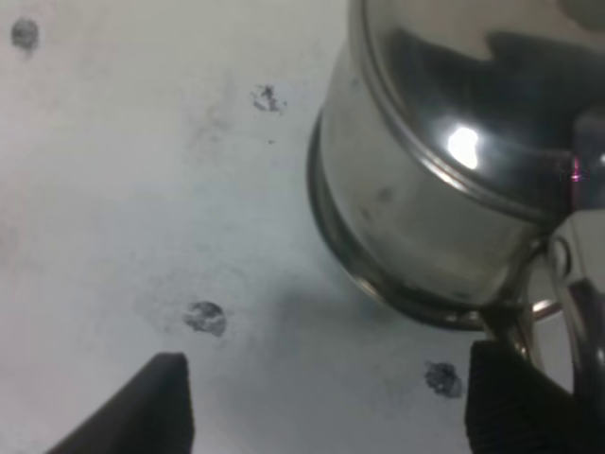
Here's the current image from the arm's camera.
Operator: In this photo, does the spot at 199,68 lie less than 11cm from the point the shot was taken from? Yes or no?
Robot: no
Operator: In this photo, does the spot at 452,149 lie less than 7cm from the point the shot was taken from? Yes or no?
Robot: no
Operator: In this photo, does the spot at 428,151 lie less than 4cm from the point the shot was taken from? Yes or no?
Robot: no
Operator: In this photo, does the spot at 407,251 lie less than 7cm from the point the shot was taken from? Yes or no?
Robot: no
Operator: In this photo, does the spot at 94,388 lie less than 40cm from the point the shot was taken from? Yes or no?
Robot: yes
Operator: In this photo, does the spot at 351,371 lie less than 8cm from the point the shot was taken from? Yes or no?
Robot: no
